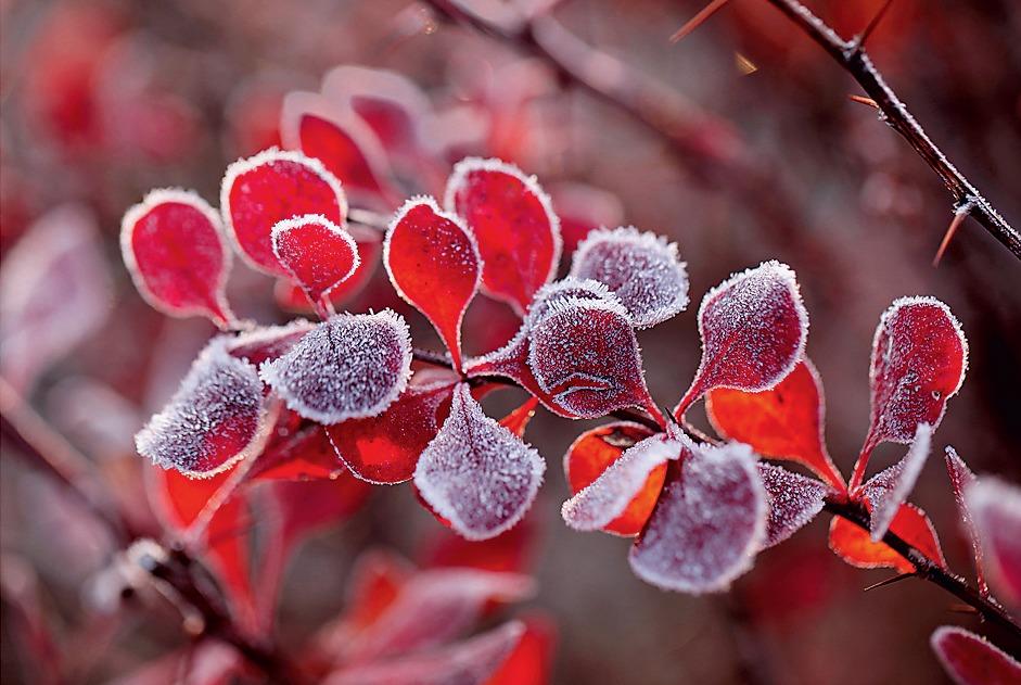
(1) the frosted leaf @ [749, 332], width
Say it as you would aloud.
Solution: fourteen millimetres
(2) The frosted leaf @ [749, 332] — real length? Say it as you would aloud.
Solution: twenty-three millimetres
(3) From the camera, how far is the oval leaf @ [507, 227]? Say it as you would aloud.
Solution: one hundred ninety-nine millimetres
(4) How far does the thorn @ [952, 230] lie from the point of view of this shot? Say it as you would aloud.
Solution: one hundred ninety-four millimetres
